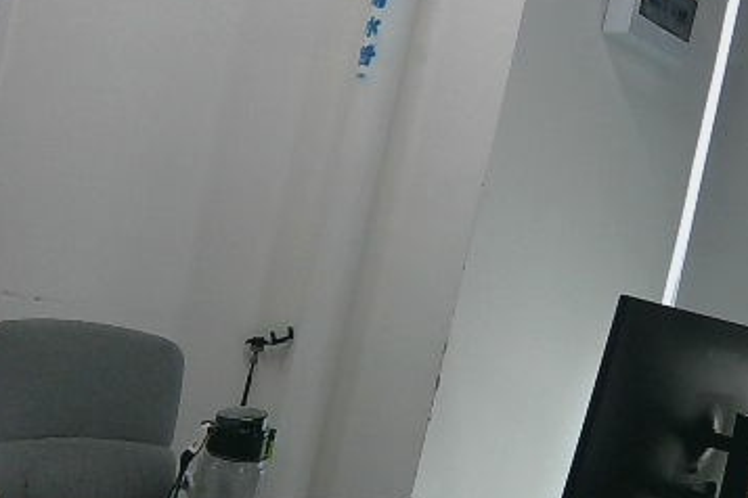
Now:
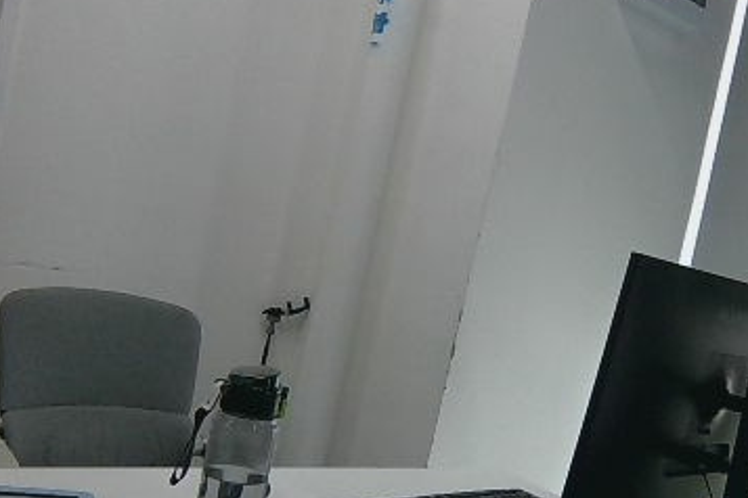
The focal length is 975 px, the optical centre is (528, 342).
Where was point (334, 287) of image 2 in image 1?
[318, 317]
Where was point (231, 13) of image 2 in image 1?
[218, 44]
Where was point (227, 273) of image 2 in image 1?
[211, 302]
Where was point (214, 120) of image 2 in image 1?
[200, 150]
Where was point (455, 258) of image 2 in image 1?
[441, 289]
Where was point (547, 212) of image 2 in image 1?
[533, 244]
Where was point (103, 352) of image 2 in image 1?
[85, 384]
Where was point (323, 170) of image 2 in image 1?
[309, 200]
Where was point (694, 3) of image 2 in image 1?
[678, 37]
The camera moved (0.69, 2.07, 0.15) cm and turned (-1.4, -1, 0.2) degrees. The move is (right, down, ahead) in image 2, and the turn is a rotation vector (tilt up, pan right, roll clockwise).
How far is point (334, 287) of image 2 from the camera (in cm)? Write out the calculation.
Match in image 1: (318, 317)
Lens distortion: small
Corrected for the turn = (318, 317) rotated by (1.4, 1, -0.2) degrees = (335, 294)
Parallax in y = 294 - 287 = 7 px, too small to triangulate
Estimated depth ≈ 261.5 cm
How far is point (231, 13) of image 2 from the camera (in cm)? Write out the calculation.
Match in image 1: (218, 44)
Lens distortion: small
Corrected for the turn = (218, 44) rotated by (1.4, 1, -0.2) degrees = (233, 21)
Parallax in y = 21 - 13 = 8 px, too small to triangulate
Estimated depth ≈ 258.2 cm
